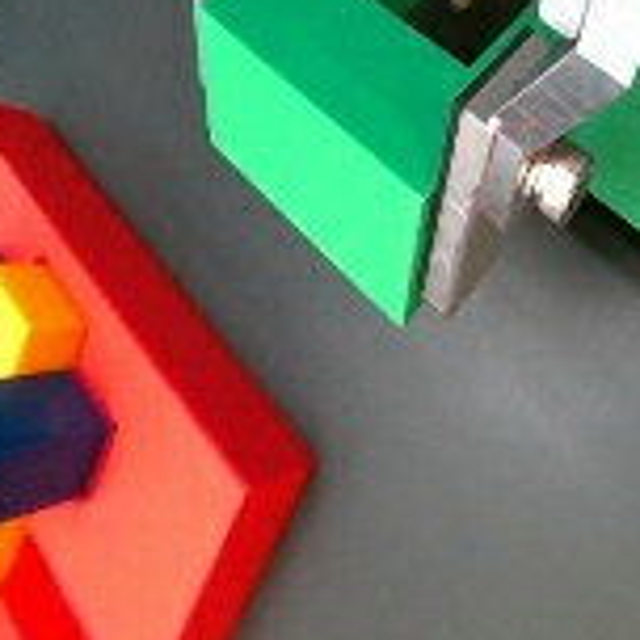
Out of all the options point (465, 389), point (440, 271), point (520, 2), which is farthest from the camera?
point (465, 389)

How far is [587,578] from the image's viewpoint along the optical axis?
0.235 metres

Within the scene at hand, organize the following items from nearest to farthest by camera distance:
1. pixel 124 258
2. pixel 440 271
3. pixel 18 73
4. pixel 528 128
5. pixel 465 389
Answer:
pixel 528 128 < pixel 440 271 < pixel 465 389 < pixel 124 258 < pixel 18 73

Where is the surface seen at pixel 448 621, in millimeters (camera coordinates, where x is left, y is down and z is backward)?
(-50, 88, -261)

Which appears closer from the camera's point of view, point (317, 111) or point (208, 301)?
point (317, 111)

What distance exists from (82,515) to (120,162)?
14.0 cm

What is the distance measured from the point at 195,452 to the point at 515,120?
0.582ft

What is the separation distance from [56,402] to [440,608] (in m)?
0.166

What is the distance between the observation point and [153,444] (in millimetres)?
264

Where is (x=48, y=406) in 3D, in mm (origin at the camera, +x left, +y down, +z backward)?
(110, 26, -263)

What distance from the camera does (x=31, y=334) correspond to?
263 mm

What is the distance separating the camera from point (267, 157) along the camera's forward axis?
15.4cm

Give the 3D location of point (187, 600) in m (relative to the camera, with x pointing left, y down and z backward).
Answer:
(0.052, 0.082, -0.257)

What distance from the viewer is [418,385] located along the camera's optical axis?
26.5 centimetres

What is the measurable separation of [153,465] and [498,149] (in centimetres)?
19.4

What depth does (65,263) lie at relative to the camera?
11.34 inches

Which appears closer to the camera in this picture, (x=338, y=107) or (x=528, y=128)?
(x=528, y=128)

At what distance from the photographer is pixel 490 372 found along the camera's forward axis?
251 millimetres

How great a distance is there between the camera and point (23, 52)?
38.5 centimetres

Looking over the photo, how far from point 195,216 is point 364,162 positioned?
0.202m

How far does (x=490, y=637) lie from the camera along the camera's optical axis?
25.3cm

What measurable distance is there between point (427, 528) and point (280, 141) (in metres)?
0.157
